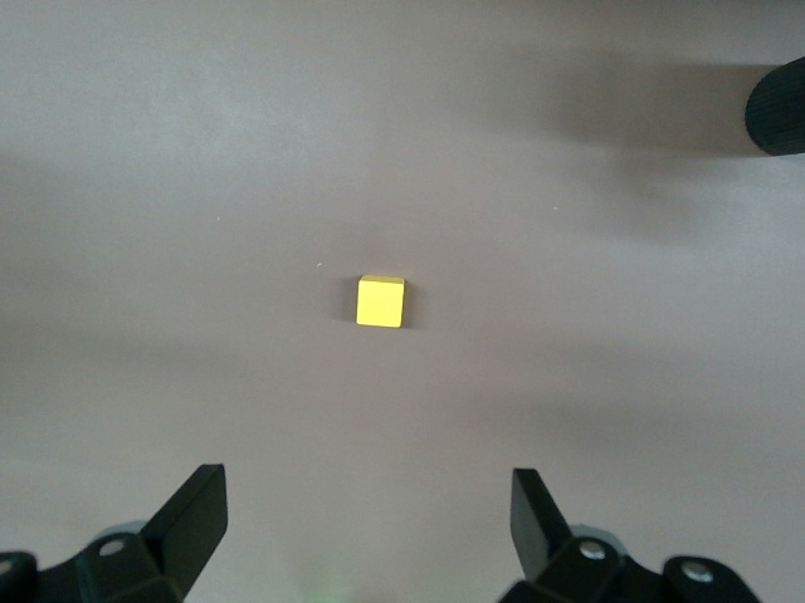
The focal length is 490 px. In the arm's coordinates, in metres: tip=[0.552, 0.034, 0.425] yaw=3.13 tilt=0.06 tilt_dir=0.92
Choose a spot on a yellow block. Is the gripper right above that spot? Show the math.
Yellow block: pixel (381, 294)
Spot straight below the gripper: (406, 293)
Offset right in the picture: about -0.026 m
Offset up in the picture: about 0.006 m
Picture right, in the arm's axes = (cos(yaw), sin(yaw)) = (cos(3.13), sin(3.13)) = (-1.000, 0.012)
Picture up, in the arm's axes = (-sin(yaw), cos(yaw)) = (-0.012, -1.000)
Move = offset right * picture right + offset up * picture up = -0.026 * (-1.000, 0.012) + 0.006 * (-0.012, -1.000) = (0.026, -0.006) m
Goal = tip + move = (0.552, 0.034) + (0.026, -0.006) = (0.578, 0.028) m
Length of the move = sqrt(0.026^2 + (-0.006)^2) = 0.027 m
Lined up (within 0.02 m)? 0.027 >= 0.02, so no
